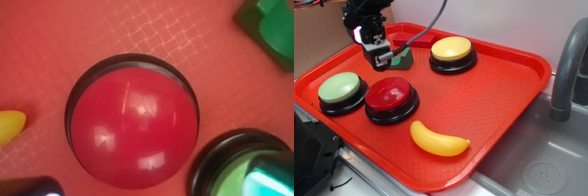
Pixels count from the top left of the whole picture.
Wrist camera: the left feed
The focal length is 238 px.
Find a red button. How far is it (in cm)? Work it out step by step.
Position in the image: (133, 128)
Edge pixels: (96, 178), (170, 77)
Size in the image = √((170 − 96)² + (178 − 77)²) = 125 px
Physical size ≈ 7.0 cm
Distance from the camera = focal length × physical size ÷ size in the image = 238 × 7.0 ÷ 125 = 13.3 cm
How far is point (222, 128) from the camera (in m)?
0.174
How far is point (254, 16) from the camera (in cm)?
14.5
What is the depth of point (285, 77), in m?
0.176
